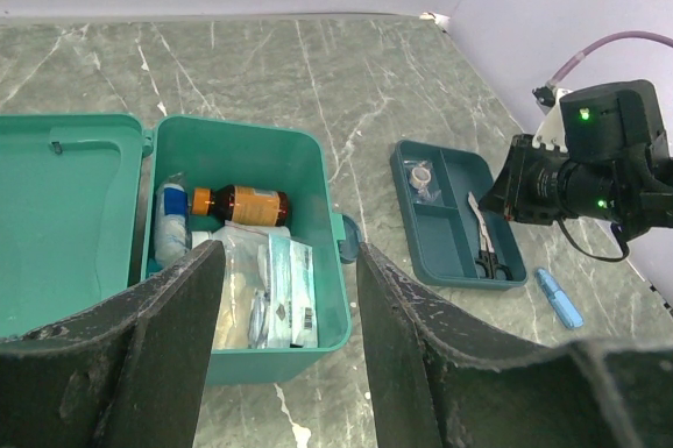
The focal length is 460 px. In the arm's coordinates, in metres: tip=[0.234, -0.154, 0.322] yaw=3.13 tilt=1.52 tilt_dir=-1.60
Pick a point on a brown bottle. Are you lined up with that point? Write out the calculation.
Brown bottle: pixel (241, 200)
Where the gripper would land if it went straight down: (188, 427)
Error right in the picture ≈ 0.015 m
Error up in the picture ≈ 0.209 m
Picture right, in the arm's axes = (cos(yaw), sin(yaw)) = (cos(3.13), sin(3.13)) = (-1.000, 0.012)
Picture up, in the arm's axes = (-sin(yaw), cos(yaw)) = (-0.012, -1.000)
Move = error right × picture right + error up × picture up = 0.015 × (-1.000, 0.012) + 0.209 × (-0.012, -1.000) = (-0.018, -0.209) m
Goal = tip + move = (0.234, -0.154) + (-0.018, -0.209) = (0.216, -0.363) m
Distance to move = √((-0.018)² + (-0.209)²) = 0.210 m
Lined up (within 0.02 m)? 0.210 ≥ 0.02, so no
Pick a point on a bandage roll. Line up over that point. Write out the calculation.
Bandage roll: pixel (171, 218)
Where the gripper would land if it went straight down: (188, 427)
Error right in the picture ≈ -0.050 m
Error up in the picture ≈ 0.170 m
Picture right, in the arm's axes = (cos(yaw), sin(yaw)) = (cos(3.13), sin(3.13)) = (-1.000, 0.012)
Picture up, in the arm's axes = (-sin(yaw), cos(yaw)) = (-0.012, -1.000)
Move = error right × picture right + error up × picture up = -0.050 × (-1.000, 0.012) + 0.170 × (-0.012, -1.000) = (0.048, -0.171) m
Goal = tip + move = (0.234, -0.154) + (0.048, -0.171) = (0.282, -0.325) m
Distance to move = √(0.048² + (-0.171)²) = 0.178 m
Already lined up (within 0.02 m)? 0.178 ≥ 0.02, so no
